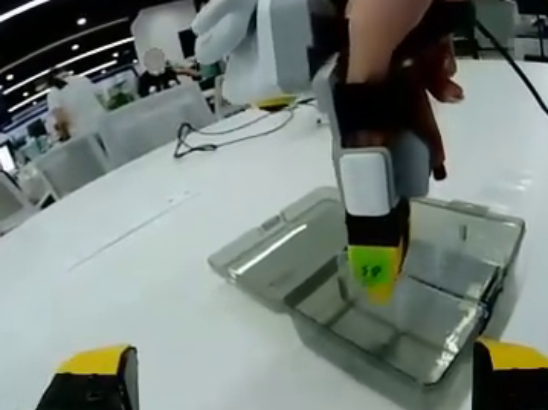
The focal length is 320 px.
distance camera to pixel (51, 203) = 158.0 cm
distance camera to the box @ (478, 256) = 23.5 cm
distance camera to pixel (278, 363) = 21.1 cm
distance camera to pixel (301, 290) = 21.7 cm
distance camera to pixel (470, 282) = 21.7 cm
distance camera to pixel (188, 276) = 34.0 cm
